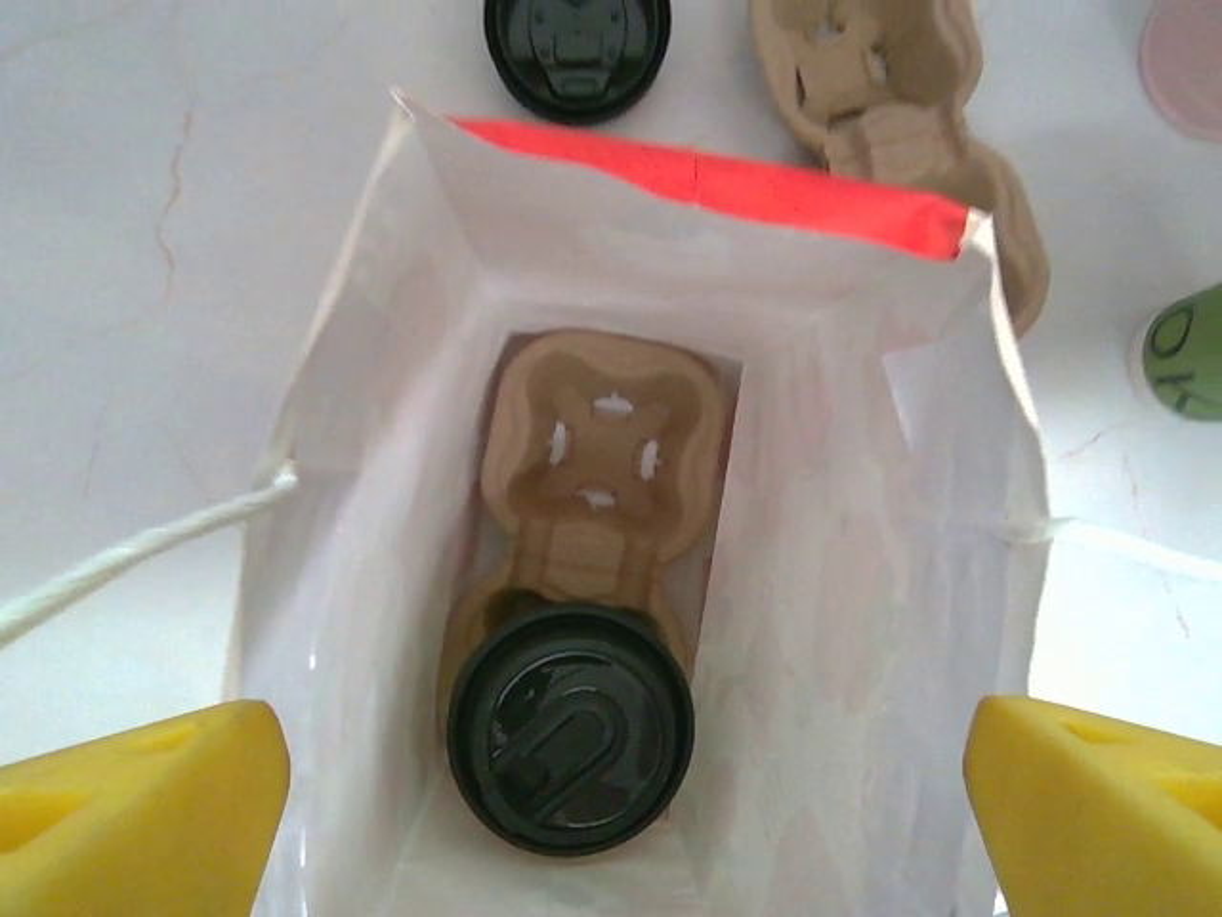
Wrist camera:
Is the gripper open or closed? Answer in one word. Open
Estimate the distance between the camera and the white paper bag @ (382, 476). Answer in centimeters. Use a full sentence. Along the camera's viewing axis, the white paper bag @ (382, 476) is 20.3 cm out.
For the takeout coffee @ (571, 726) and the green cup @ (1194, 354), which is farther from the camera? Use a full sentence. Between the takeout coffee @ (571, 726) and the green cup @ (1194, 354), the greater distance from the camera belongs to the green cup.
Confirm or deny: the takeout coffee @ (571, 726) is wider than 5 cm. yes
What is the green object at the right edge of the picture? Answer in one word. Cup
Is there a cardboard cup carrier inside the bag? Yes, a brown cardboard cup carrier is at the bottom of the bag.
